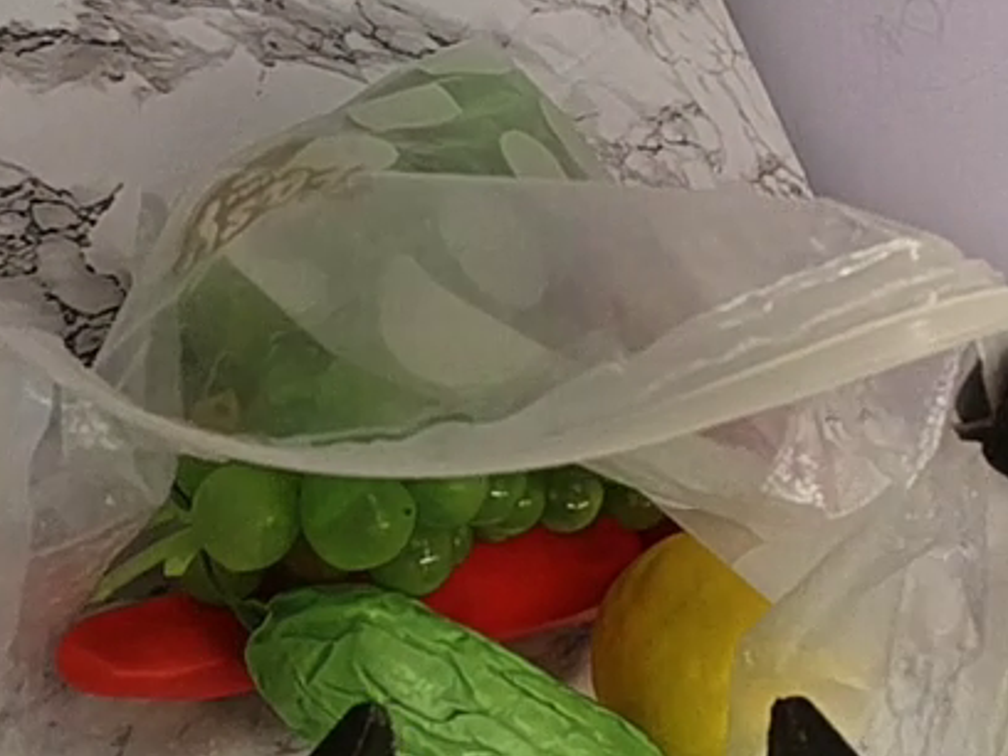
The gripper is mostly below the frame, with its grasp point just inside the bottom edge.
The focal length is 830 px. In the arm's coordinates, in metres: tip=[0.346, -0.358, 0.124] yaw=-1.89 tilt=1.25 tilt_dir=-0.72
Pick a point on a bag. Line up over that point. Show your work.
Bag: at (697, 371)
Spot straight below the gripper: (193, 754)
Error right in the image ≈ -0.011 m, ignoring height (the point only appears right of the landing spot because of the viewpoint)
Error up in the image ≈ 0.037 m
Image right, in the arm's axes = (cos(yaw), sin(yaw)) = (cos(-1.89), sin(-1.89)) = (-0.314, -0.949)
Image up, in the arm's axes = (-sin(yaw), cos(yaw)) = (0.949, -0.314)
Move = error right · image right + error up · image up = -0.011 · (-0.314, -0.949) + 0.037 · (0.949, -0.314) = (0.039, -0.001) m
Target = tip + move = (0.346, -0.358) + (0.039, -0.001) = (0.385, -0.359) m
Length of the move = √(0.039² + (-0.001)²) = 0.039 m
Lined up before moving (within 0.02 m)? 0.039 ≥ 0.02, so no
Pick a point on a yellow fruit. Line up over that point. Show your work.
Yellow fruit: at (675, 613)
Spot straight below the gripper: (193, 754)
Error right in the image ≈ 0.089 m
Error up in the image ≈ 0.043 m
Image right, in the arm's axes = (cos(yaw), sin(yaw)) = (cos(-1.89), sin(-1.89)) = (-0.314, -0.949)
Image up, in the arm's axes = (-sin(yaw), cos(yaw)) = (0.949, -0.314)
Move = error right · image right + error up · image up = 0.089 · (-0.314, -0.949) + 0.043 · (0.949, -0.314) = (0.013, -0.098) m
Target = tip + move = (0.346, -0.358) + (0.013, -0.098) = (0.359, -0.456) m
Length of the move = √(0.013² + (-0.098)²) = 0.099 m
Lined up before moving (within 0.02 m)? 0.099 ≥ 0.02, so no
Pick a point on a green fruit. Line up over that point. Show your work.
Green fruit: at (357, 520)
Spot straight below the gripper: (193, 754)
Error right in the image ≈ -0.005 m, ignoring height (the point only appears right of the landing spot because of the viewpoint)
Error up in the image ≈ 0.040 m
Image right, in the arm's axes = (cos(yaw), sin(yaw)) = (cos(-1.89), sin(-1.89)) = (-0.314, -0.949)
Image up, in the arm's axes = (-sin(yaw), cos(yaw)) = (0.949, -0.314)
Move = error right · image right + error up · image up = -0.005 · (-0.314, -0.949) + 0.040 · (0.949, -0.314) = (0.040, -0.008) m
Target = tip + move = (0.346, -0.358) + (0.040, -0.008) = (0.386, -0.366) m
Length of the move = √(0.040² + (-0.008)²) = 0.041 m
Lined up before moving (within 0.02 m)? 0.041 ≥ 0.02, so no
